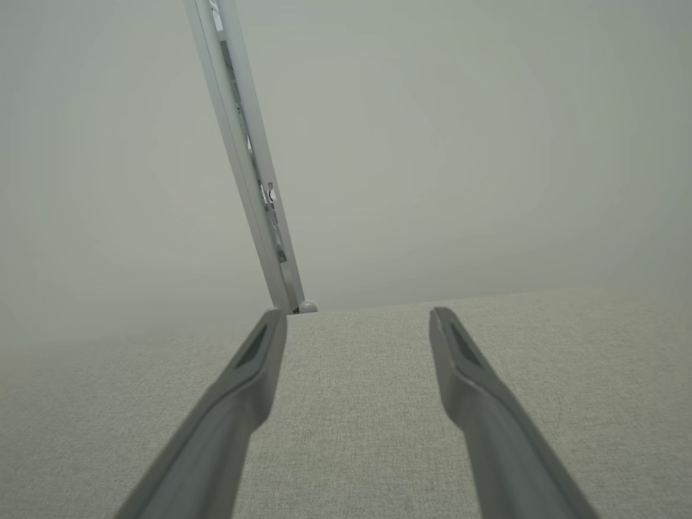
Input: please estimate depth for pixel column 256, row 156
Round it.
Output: Roughly 70 centimeters.
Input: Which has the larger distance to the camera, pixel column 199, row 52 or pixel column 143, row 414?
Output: Pixel column 199, row 52.
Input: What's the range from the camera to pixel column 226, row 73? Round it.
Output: Roughly 66 centimeters.
